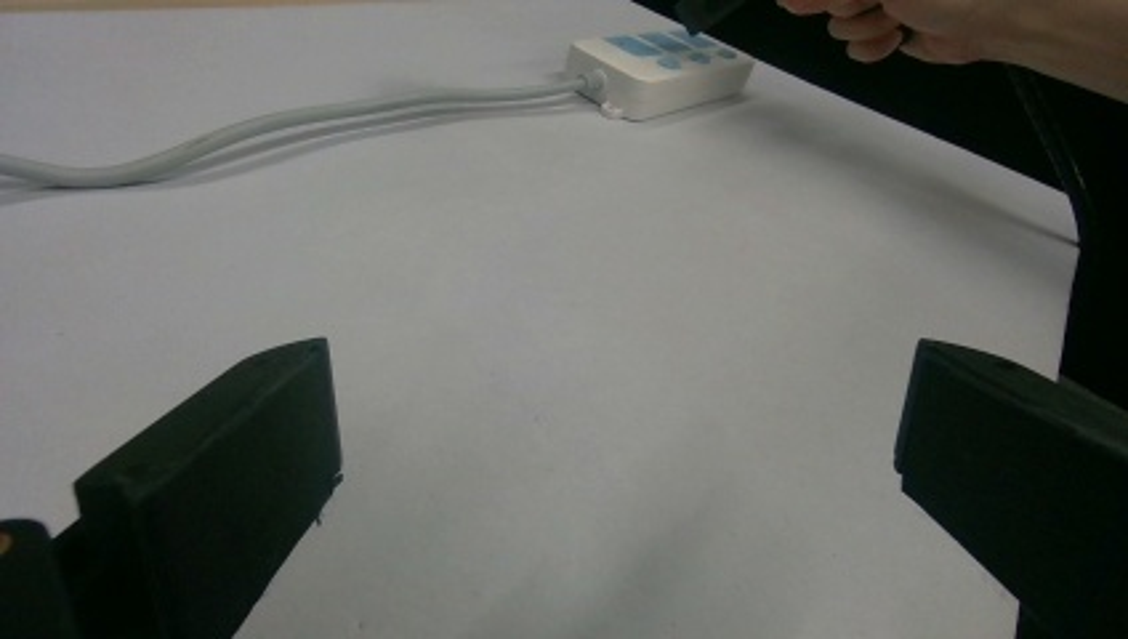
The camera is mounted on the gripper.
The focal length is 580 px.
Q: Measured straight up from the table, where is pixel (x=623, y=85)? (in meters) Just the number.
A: 0.017
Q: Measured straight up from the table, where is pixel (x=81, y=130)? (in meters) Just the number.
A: 0.000
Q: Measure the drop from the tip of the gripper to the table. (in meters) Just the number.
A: 0.070
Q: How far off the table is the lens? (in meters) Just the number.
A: 0.148
